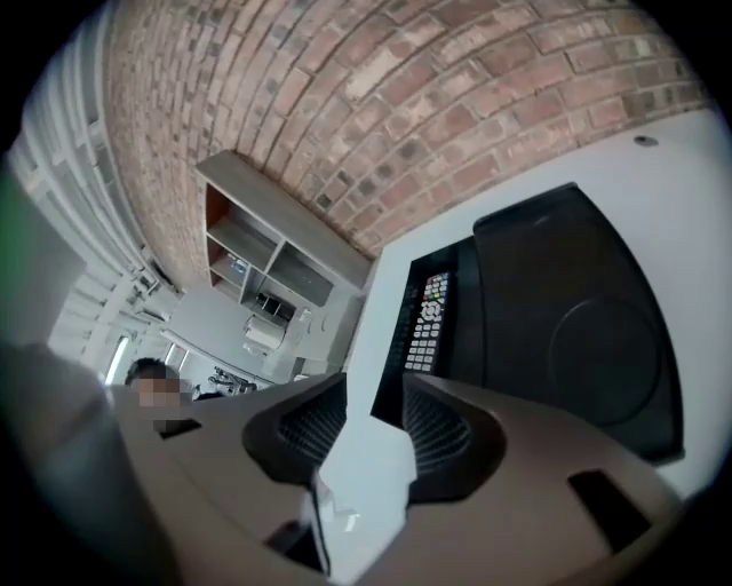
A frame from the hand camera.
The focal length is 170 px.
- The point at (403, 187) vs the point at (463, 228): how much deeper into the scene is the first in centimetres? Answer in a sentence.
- My estimate is 5.4 cm.
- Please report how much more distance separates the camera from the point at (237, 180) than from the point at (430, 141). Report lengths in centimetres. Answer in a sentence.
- The point at (237, 180) sits 6.7 cm further back.
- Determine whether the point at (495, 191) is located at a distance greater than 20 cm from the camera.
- yep
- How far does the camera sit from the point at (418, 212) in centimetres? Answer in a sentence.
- It's roughly 41.0 cm from the lens.
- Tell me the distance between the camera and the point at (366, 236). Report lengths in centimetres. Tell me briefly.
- Around 51.8 cm.
